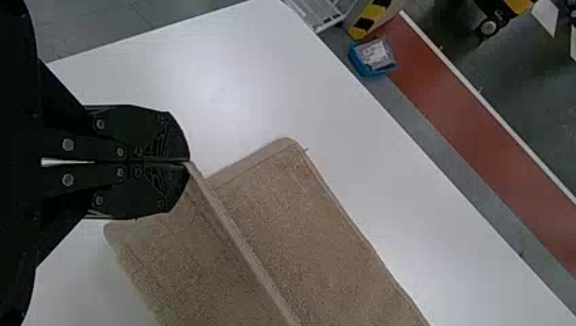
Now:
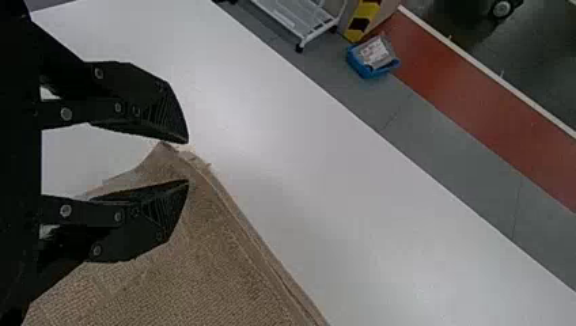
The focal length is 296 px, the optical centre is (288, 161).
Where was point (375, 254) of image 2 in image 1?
[415, 227]
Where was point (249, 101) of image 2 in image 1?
[335, 109]
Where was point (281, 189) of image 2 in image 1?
[360, 177]
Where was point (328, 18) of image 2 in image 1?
[336, 13]
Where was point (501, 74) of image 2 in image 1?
[480, 89]
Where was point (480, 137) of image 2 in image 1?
[454, 145]
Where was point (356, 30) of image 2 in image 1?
[361, 29]
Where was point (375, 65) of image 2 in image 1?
[374, 66]
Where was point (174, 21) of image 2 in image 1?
[279, 35]
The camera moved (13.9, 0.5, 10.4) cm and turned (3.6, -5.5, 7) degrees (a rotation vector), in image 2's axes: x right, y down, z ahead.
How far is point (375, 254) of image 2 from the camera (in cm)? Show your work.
Match in image 1: (415, 227)
Lens distortion: small
Without the rotation = (415, 227) rotated by (-3.6, 5.5, -7) degrees = (461, 232)
Disparity in x = 461 - 375 = 86 px
Pixels from centre = 461 - 288 = 173 px
Depth = (focal length * move right - pixels from centre * move ahead) / disparity = (296 * 13.9 - 173 * 10.4) / 86 = (4114.4 - 1799.2) / 86 = 2315.2 / 86 = 26.9 cm
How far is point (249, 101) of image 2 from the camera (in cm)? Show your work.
Match in image 1: (335, 109)
Lens distortion: small
Without the rotation = (335, 109) rotated by (-3.6, 5.5, -7) degrees = (358, 120)
Disparity in x = 358 - 249 = 109 px
Pixels from centre = 358 - 288 = 70 px
Depth = (focal length * move right - pixels from centre * move ahead) / disparity = (296 * 13.9 - 70 * 10.4) / 109 = (4114.4 - 728) / 109 = 3386.4 / 109 = 31.1 cm
